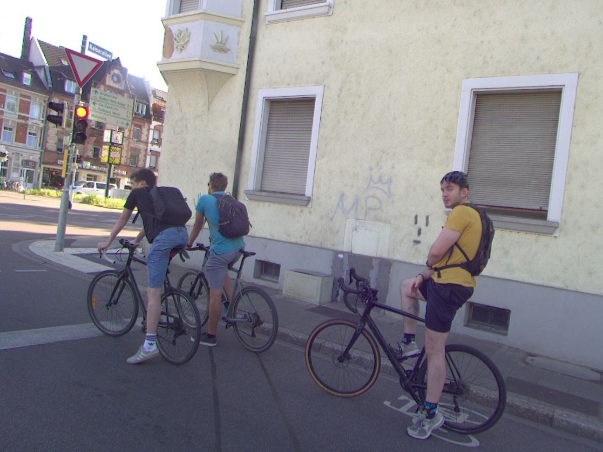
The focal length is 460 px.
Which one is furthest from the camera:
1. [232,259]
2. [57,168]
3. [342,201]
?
[57,168]

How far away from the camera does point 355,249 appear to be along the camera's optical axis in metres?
7.60

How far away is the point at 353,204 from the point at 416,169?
1.22m

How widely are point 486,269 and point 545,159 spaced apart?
3.56 m

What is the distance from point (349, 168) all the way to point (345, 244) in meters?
1.23

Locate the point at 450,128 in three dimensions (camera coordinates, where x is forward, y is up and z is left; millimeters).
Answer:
(6710, 1400, -2247)

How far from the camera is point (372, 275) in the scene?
7.31 metres

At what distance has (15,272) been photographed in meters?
8.02

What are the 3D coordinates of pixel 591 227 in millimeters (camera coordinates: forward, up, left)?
(5592, -23, -3702)

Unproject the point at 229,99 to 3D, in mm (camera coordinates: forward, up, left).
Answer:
(9457, 2467, 1443)

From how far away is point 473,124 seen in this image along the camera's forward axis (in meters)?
6.66

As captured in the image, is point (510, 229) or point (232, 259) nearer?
point (232, 259)

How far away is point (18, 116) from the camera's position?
54.7 metres

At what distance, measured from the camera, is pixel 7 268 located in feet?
26.9

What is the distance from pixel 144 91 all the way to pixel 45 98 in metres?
16.0

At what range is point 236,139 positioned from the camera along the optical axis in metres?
9.31

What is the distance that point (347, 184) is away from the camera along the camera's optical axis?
7751 mm

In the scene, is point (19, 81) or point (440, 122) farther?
point (19, 81)

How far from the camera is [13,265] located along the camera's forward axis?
28.4 ft

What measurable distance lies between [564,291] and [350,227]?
3.35m

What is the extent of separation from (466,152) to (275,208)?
362 centimetres

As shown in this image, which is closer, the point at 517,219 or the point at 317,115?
the point at 517,219

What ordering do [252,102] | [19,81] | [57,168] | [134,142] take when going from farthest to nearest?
[134,142], [57,168], [19,81], [252,102]
